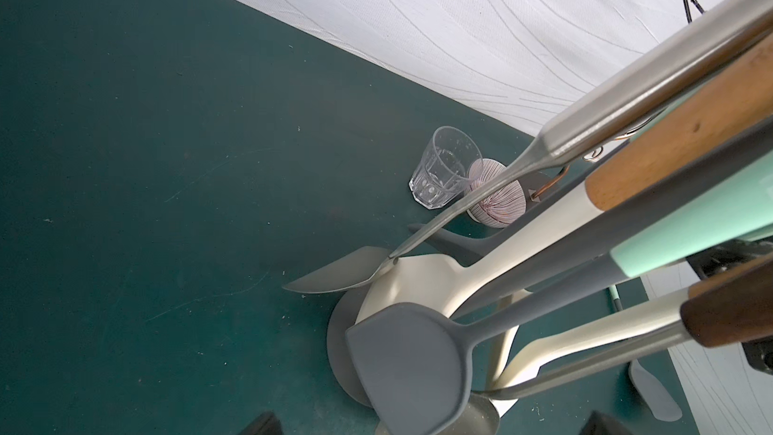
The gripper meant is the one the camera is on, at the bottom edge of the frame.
| the spatula at (692, 53) left-right relation to gripper | right |
| fingertip move to the brown wooden handle at (765, 304) | 9 cm to the right, 4 cm up, 1 cm forward |
| forward distance from the fingertips along the gripper's axis to the spatula at (692, 53) | 5 cm |
| gripper line to the spatula at (692, 53), vertical (wrist cam) | 10 cm up |
